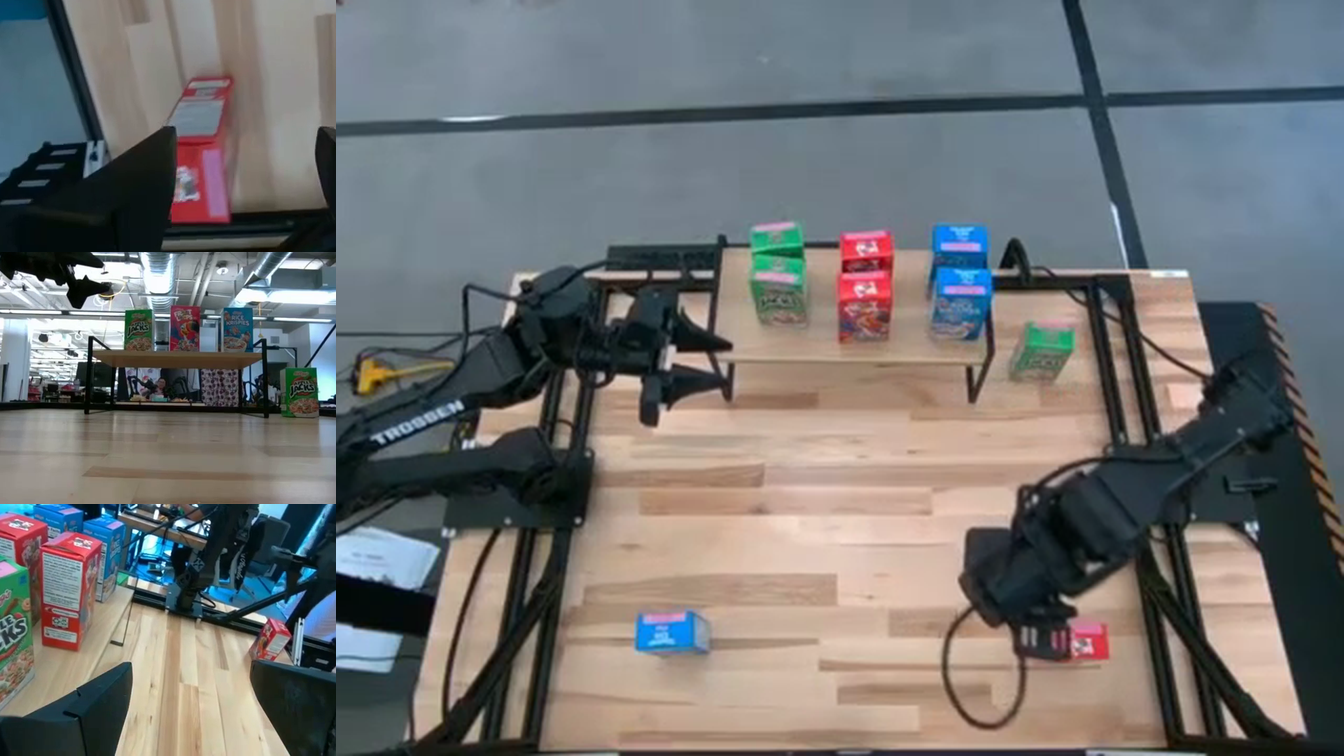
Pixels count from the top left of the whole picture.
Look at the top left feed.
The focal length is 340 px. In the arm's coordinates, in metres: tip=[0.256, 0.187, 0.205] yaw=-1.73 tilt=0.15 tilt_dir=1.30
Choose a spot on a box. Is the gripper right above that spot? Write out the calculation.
Box: at (201, 150)
Going straight down, the gripper lands at: (263, 27)
Offset right in the picture ≈ -0.035 m
Offset up in the picture ≈ -0.060 m
Picture right, in the arm's axes = (cos(yaw), sin(yaw)) = (cos(-1.73), sin(-1.73)) = (-0.159, -0.987)
Picture up, in the arm's axes = (-sin(yaw), cos(yaw)) = (0.987, -0.159)
Move = offset right * picture right + offset up * picture up = -0.035 * (-0.159, -0.987) + (-0.060) * (0.987, -0.159) = (-0.054, 0.044) m
Goal = tip + move = (0.256, 0.187) + (-0.054, 0.044) = (0.202, 0.231) m
Length of the move = sqrt((-0.054)^2 + 0.044^2) = 0.070 m
Lined up (within 0.02 m)? 0.070 >= 0.02, so no
